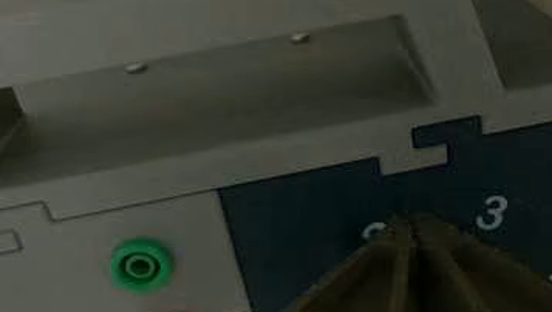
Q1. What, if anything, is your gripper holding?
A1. Your gripper doesn't appear to be holding anything.

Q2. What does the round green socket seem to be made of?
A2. Plastic

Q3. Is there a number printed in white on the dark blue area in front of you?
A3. Yes, a 3

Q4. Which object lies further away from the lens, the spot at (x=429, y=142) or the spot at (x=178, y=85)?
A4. The spot at (x=178, y=85).

